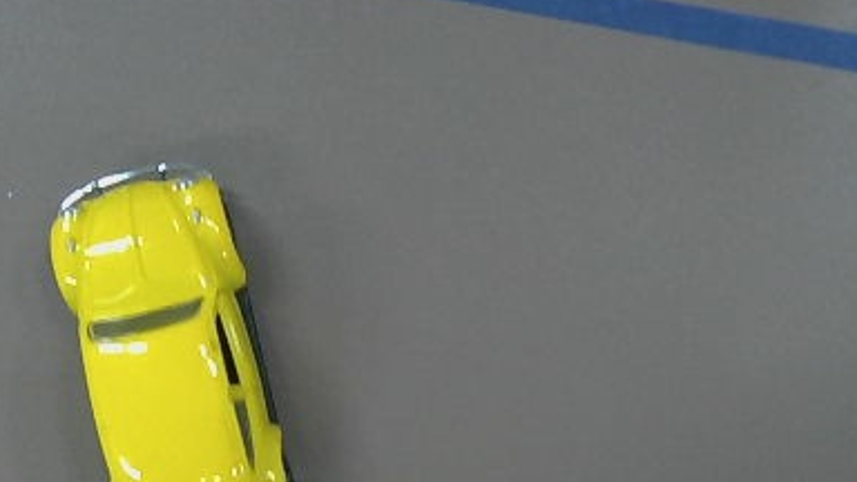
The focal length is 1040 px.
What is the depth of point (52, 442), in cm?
29.2
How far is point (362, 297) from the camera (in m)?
0.289
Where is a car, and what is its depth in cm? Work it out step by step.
Position in the image: (148, 266)
Opposite edges: (90, 402), (261, 360)
Span in the image = sqrt((261 - 90)**2 + (402 - 360)**2) = 176 px
Actual span ~ 4.5 cm
Distance = focal length * actual span / span in the image = 1040 * 4.5 / 176 = 26.6 cm
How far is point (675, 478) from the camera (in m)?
0.289
